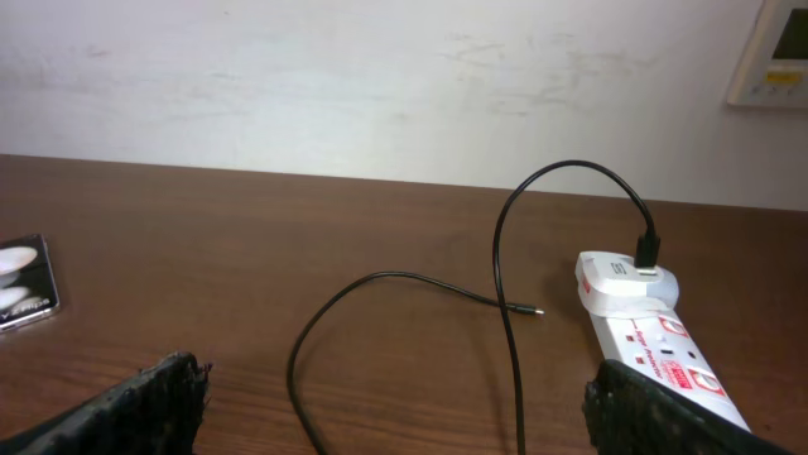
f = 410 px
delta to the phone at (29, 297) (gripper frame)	33.9 cm left, then 14.1 cm down, then 23.5 cm forward.
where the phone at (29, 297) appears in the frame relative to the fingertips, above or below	Above.
